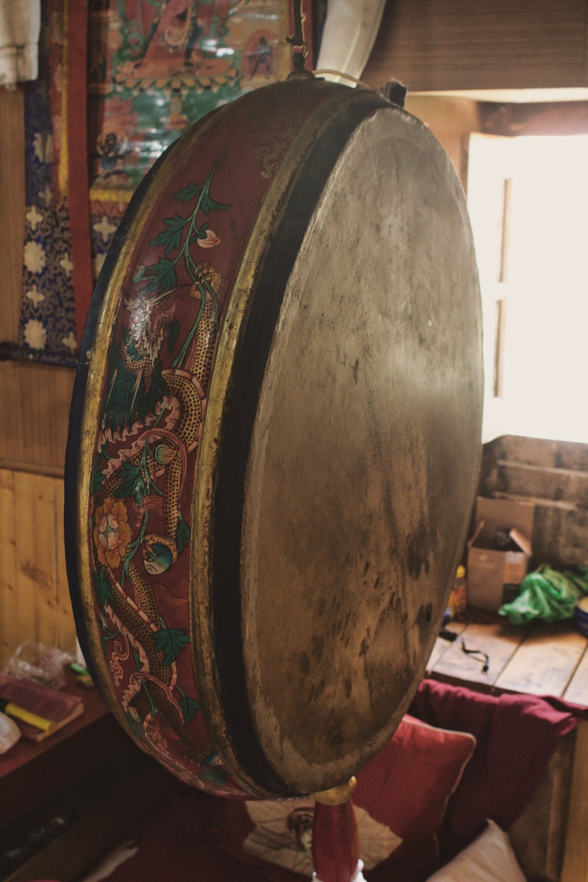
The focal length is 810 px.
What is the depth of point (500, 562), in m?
2.59
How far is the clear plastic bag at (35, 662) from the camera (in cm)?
260.0
